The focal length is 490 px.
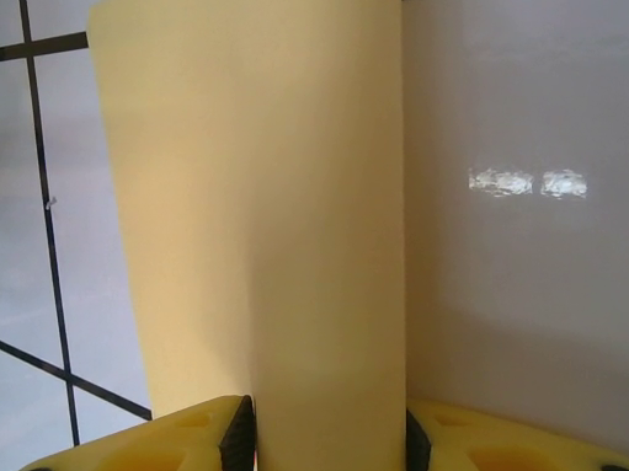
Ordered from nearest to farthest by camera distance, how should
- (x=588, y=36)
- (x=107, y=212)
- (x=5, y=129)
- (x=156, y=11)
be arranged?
(x=588, y=36)
(x=156, y=11)
(x=107, y=212)
(x=5, y=129)

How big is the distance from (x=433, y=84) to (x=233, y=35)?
3.5 centimetres

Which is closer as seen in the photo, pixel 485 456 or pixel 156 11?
pixel 485 456

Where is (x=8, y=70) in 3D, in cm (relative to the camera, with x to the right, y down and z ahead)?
(-9.0, -4.9, 14.2)

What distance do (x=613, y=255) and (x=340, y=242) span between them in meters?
0.038

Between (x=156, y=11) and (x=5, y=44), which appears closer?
(x=156, y=11)

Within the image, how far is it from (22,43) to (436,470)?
0.149m

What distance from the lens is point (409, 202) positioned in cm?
8.2

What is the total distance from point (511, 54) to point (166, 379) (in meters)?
0.106

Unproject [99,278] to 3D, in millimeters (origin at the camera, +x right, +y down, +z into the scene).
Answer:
(-61, 12, 136)

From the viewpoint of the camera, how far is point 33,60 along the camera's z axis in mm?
134

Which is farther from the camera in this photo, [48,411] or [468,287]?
[48,411]

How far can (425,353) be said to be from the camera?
8.6cm

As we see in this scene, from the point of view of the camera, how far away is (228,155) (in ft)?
0.303

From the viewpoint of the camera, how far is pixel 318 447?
0.076 meters

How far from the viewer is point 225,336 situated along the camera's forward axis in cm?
10.3

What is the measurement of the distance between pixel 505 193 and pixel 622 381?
3.2cm

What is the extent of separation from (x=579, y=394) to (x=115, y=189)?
0.111m

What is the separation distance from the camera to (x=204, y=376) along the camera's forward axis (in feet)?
0.366

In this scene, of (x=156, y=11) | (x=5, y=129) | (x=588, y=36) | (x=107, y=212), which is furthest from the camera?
(x=5, y=129)

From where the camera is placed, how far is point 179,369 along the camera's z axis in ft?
0.390

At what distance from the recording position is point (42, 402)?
169mm

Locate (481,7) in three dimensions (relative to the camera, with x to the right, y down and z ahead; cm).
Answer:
(2.5, -3.3, 7.1)
